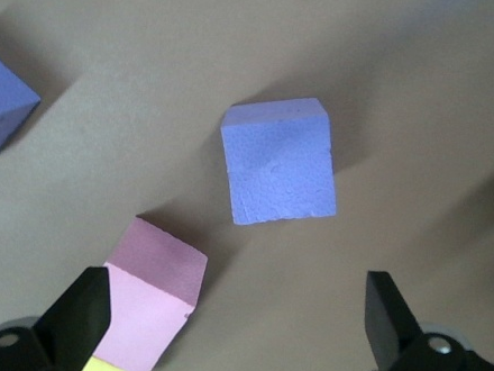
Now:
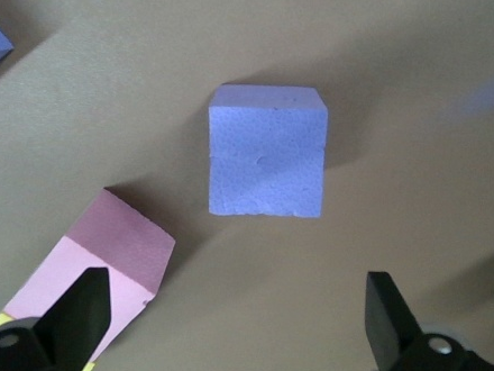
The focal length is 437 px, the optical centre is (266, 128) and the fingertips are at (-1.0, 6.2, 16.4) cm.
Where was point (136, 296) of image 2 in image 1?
[177, 310]
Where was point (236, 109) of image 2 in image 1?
[245, 126]
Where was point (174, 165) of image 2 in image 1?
[197, 187]
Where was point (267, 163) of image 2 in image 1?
[280, 171]
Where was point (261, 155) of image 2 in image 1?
[273, 165]
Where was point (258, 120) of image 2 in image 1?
[267, 133]
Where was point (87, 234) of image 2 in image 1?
[125, 259]
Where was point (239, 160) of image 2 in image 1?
[254, 171]
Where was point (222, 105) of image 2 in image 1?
[233, 124]
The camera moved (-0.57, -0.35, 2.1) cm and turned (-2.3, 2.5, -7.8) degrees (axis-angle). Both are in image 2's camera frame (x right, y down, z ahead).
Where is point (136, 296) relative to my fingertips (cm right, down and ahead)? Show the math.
Match in image 1: (177, 310)
Lens distortion: small
Corrected for the turn = (177, 310) rotated by (2.3, -2.5, 7.8) degrees = (136, 277)
Shift in y = 277 - 296 = -19 px
Pixels from centre = 277 - 128 = 149 px
Depth = (focal length * move down - pixels from centre * move ahead) / shift = (437 * (-0.35) - 149 * 2.1) / (-19) = (-152.95 - 312.9) / (-19) = -465.85 / (-19) = 24.5 cm
Right of the camera = (x - centre x) * depth / focal length = (136 - 266) * 24.5 / 437 = -7.3 cm
Down from the camera = (y - centre y) * depth / focal length = (296 - 128) * 24.5 / 437 = 9.4 cm
Offset = (right, down, depth) - fingertips = (-7.3, 9.4, 24.5) - (-1.0, 6.2, 16.4) = (-6.3, 3.2, 8.1) cm
Between the fingers? no
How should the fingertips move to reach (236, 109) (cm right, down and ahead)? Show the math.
Match in image 1: (245, 126)
Lens distortion: small
Corrected for the turn = (245, 126) rotated by (2.3, -2.5, 7.8) degrees = (228, 104)
Shift in x = 228 - 236 = -8 px, too small to triangulate
Depth by eye: about 21.1 cm
Right of the camera = (x - centre x) * depth / focal length = (236 - 266) * 21.1 / 437 = -1.4 cm
Down from the camera = (y - centre y) * depth / focal length = (109 - 128) * 21.1 / 437 = -0.9 cm
Offset = (right, down, depth) - fingertips = (-1.4, -0.9, 21.1) - (-1.0, 6.2, 16.4) = (-0.4, -7.1, 4.7) cm
Between the fingers? no
